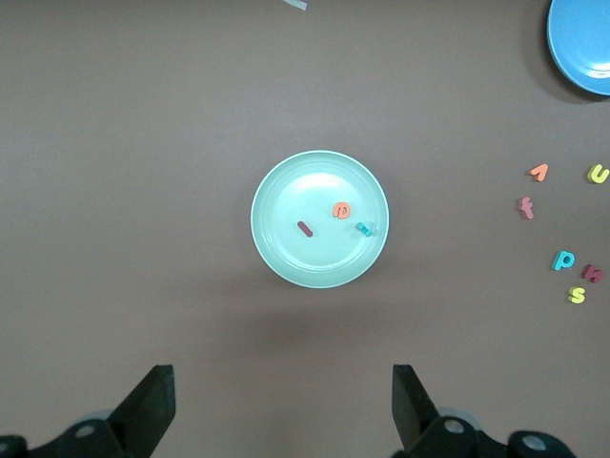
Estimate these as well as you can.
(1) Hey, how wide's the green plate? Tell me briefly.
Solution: The width of the green plate is 7.7 inches.
